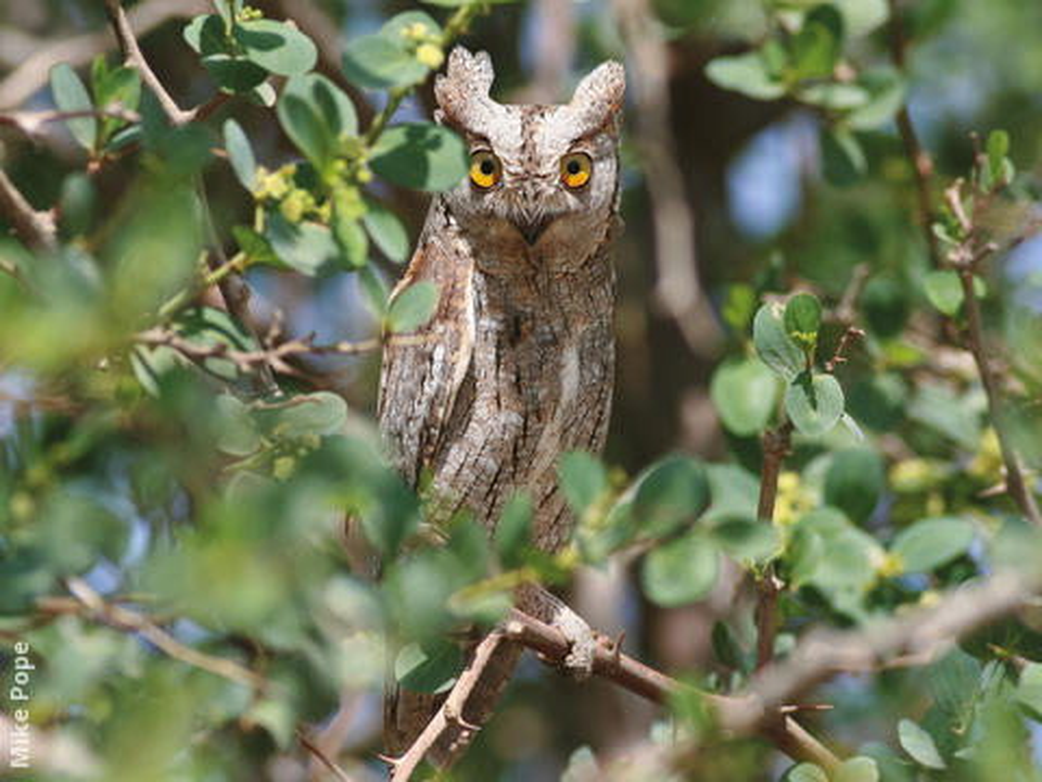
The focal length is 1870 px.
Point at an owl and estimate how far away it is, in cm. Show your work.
Pixel: (509, 335)
Edge pixels: (450, 759), (535, 107)
Size in the image = √((535 - 450)² + (759 - 107)²) = 658 px
True size ≈ 19.0 cm
Depth = focal length · true size / size in the image = 1870 · 19.0 / 658 = 54.0 cm
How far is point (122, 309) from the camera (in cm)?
34.0
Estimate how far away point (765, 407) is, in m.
0.521
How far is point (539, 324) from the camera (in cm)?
54.2
